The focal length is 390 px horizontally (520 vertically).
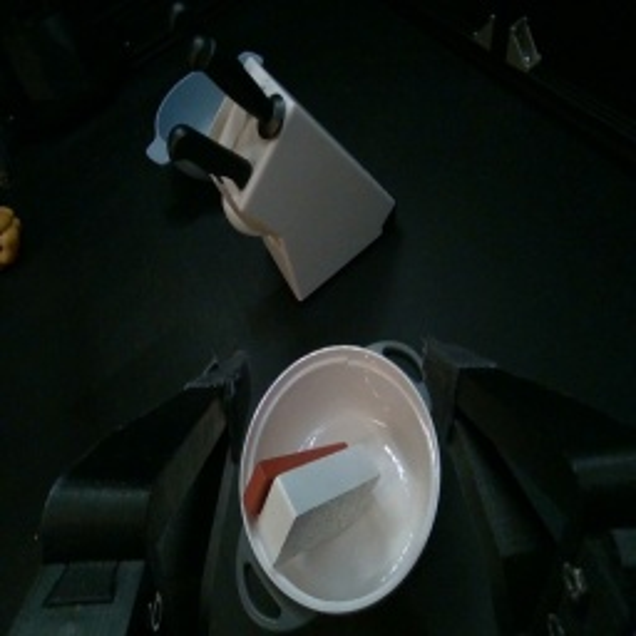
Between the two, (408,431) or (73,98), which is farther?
(73,98)

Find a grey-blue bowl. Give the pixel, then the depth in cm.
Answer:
(195, 113), 46.6 cm

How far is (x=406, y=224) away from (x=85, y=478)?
33.9cm

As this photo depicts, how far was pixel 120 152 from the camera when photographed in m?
0.54

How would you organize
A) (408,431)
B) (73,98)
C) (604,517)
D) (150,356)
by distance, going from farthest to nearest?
(73,98) > (150,356) > (408,431) > (604,517)

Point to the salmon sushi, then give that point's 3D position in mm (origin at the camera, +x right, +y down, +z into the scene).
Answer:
(311, 490), at (-5, 77, 230)

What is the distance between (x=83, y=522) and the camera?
70mm

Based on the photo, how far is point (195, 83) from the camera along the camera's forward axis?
0.47 m

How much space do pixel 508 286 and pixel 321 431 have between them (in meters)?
0.18

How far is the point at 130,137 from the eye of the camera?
55.3cm

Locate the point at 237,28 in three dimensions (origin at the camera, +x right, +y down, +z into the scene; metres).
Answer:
(-0.138, -0.359, 0.644)

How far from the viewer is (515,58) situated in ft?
1.42

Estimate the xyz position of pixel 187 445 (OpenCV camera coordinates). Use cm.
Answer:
(-3.0, 2.2, 8.8)

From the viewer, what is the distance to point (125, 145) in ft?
1.79

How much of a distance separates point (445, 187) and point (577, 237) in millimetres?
120

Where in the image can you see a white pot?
(383,545)

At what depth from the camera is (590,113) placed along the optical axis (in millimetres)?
385

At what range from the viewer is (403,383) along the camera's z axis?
252mm

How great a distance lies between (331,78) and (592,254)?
34.8cm

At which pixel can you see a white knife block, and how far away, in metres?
[319,202], 0.303 metres

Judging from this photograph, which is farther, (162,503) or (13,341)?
(13,341)
